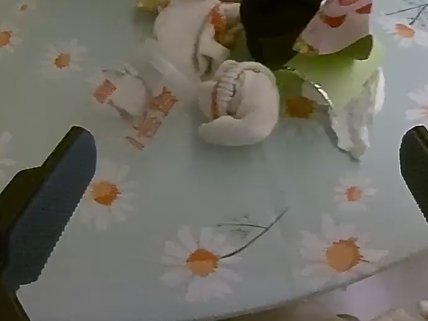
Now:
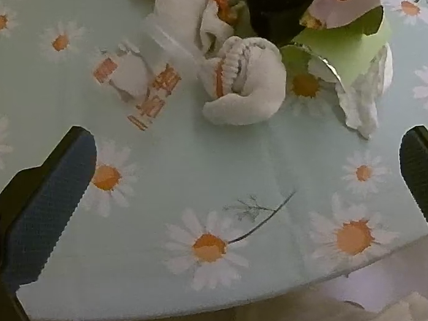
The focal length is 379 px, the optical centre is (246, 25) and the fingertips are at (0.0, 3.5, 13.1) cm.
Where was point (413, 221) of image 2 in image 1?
[401, 239]
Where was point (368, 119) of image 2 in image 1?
[359, 141]
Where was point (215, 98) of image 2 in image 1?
[211, 119]
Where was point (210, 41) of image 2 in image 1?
[207, 63]
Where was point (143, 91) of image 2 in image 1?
[141, 111]
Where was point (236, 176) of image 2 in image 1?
[229, 195]
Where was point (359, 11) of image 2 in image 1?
[350, 39]
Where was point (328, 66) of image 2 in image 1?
[320, 91]
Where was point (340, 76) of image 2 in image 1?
[331, 100]
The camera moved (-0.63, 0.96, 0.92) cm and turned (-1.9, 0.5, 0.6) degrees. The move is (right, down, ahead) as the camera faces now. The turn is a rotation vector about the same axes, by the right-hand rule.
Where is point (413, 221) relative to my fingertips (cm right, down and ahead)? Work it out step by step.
Same point in image 1: (401, 239)
Lens distortion: large, but it has little effect on this depth
Corrected for the turn = (401, 239) rotated by (1.9, -0.5, -0.6) degrees = (397, 220)
Disparity in x = 397 − 413 = -16 px
Pixels from centre = 397 − 246 = 151 px
Depth = (focal length × move right − pixels from centre × move ahead) / disparity = (379 × (-0.63) − 151 × 0.92) / (-16) = (-238.77 − 138.92) / (-16) = -377.69 / (-16) = 23.6 cm
Right of the camera ≈ 12.5 cm
Down from the camera ≈ 14.8 cm
From the fingertips = (right, down, depth) − fingertips = (12.5, 14.8, 23.6) − (0.0, 3.5, 13.1) = (12.5, 11.3, 10.5) cm
Would the fingertips close on that exact spot? no
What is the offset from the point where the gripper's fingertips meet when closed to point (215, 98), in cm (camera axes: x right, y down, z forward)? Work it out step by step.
Same point in image 1: (211, 119)
Lens distortion: small
Corrected for the turn = (211, 119) rotated by (1.9, -0.5, -0.6) degrees = (209, 106)
Disparity in y = 106 − 98 = 8 px, too small to triangulate
Depth ≈ 28.9 cm
Right of the camera = (x − centre x) × depth / focal length = (215 − 246) × 28.9 / 379 = -2.4 cm
Down from the camera = (y − centre y) × depth / focal length = (98 − 25) × 28.9 / 379 = 5.6 cm
From the fingertips = (right, down, depth) − fingertips = (-2.4, 5.6, 28.9) − (0.0, 3.5, 13.1) = (-2.4, 2.1, 15.8) cm
Would the fingertips close on that exact spot? no
